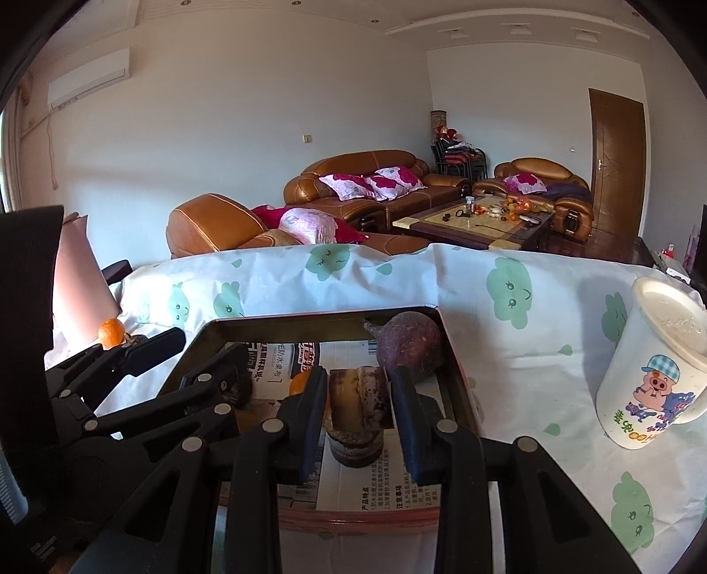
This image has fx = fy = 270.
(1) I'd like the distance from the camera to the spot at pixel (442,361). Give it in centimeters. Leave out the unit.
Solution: 18
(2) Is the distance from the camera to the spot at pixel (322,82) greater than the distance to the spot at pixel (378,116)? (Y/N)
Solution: N.
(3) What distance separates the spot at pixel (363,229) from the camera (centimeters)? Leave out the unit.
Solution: 208
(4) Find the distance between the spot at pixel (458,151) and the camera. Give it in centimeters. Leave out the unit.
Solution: 322
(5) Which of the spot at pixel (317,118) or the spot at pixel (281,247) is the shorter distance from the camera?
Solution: spot at pixel (281,247)
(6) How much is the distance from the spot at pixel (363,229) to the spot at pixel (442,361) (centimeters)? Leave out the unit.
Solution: 200
